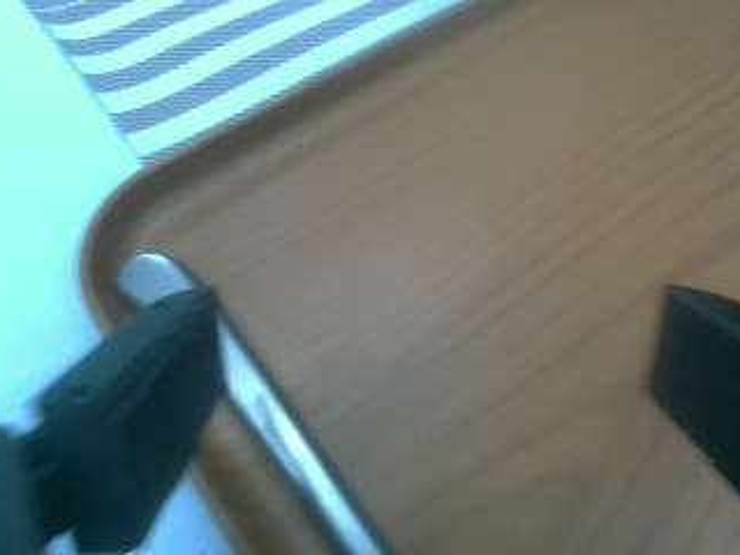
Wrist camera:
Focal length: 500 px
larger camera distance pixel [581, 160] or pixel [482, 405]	Pixel [581, 160].
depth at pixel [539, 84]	18.8 centimeters.
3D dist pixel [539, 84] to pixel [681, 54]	6.6 centimeters.
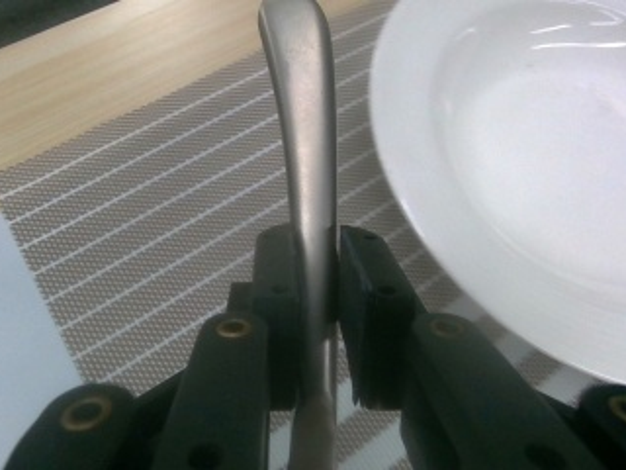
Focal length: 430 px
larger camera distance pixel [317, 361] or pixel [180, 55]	Pixel [180, 55].
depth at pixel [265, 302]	7.5 centimeters.
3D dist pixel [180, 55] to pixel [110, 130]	5.2 centimeters.
